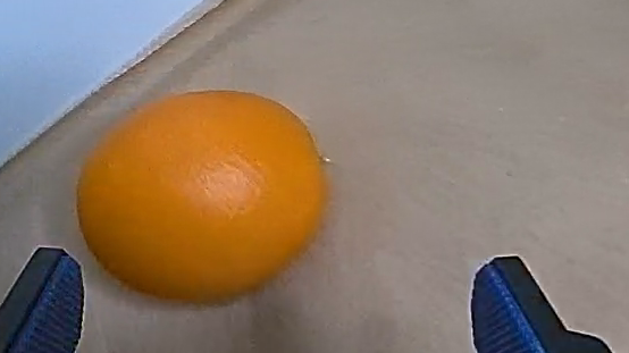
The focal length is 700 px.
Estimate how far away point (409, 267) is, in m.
0.20
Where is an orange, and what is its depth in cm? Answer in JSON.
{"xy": [202, 198], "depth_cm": 18.5}
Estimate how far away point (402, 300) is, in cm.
19.2
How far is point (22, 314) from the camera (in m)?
0.09
